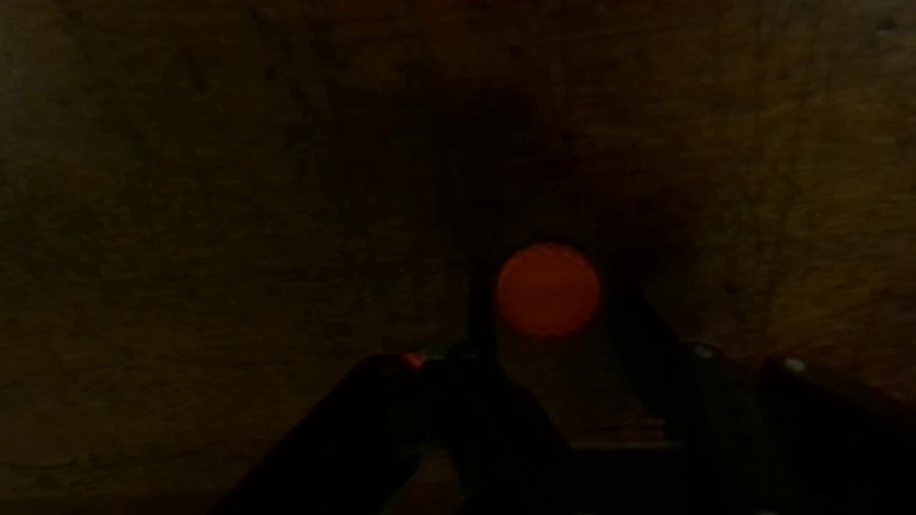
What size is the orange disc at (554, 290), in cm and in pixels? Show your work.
True size ≈ 3.1 cm
Edges: (497, 290), (600, 290)
Apparent size = 600 - 497 = 103 px
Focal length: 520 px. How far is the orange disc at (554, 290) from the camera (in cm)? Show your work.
Distance = focal length × true size / apparent size = 520 × 3.1 / 103 = 15.7 cm
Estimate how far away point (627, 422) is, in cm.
19.2
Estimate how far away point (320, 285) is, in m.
0.174
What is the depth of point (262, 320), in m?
0.184
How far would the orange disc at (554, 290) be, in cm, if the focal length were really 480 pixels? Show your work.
Distance = focal length × true size / apparent size = 480 × 3.1 / 103 = 14.4 cm
